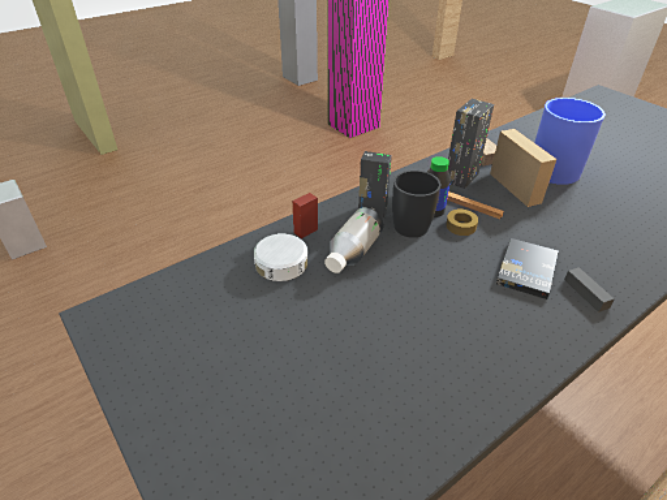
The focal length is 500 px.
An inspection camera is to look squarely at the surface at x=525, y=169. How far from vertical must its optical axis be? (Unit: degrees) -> around 90°
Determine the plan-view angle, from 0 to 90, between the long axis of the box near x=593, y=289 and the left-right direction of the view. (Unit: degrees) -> around 69°
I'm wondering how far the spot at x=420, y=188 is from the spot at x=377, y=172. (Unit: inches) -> around 3.4 inches
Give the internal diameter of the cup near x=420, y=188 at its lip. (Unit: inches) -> around 2.8 inches
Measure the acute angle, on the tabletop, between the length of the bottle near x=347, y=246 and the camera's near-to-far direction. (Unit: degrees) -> around 28°
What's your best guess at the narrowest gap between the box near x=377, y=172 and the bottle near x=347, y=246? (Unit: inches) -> around 1.8 inches
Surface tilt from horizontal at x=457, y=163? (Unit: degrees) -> around 90°
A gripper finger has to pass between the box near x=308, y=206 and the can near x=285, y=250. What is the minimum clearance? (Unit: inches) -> around 1.2 inches
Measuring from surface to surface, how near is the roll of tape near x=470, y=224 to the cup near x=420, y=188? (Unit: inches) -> around 1.1 inches
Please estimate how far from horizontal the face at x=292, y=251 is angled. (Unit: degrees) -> around 0°
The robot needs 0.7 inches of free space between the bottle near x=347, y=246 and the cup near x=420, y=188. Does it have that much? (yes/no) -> yes
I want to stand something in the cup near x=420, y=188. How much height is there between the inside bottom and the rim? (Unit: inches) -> around 3.6 inches
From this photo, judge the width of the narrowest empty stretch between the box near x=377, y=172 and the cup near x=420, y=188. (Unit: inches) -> around 0.6 inches
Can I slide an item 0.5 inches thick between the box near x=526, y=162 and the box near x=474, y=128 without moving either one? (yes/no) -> yes
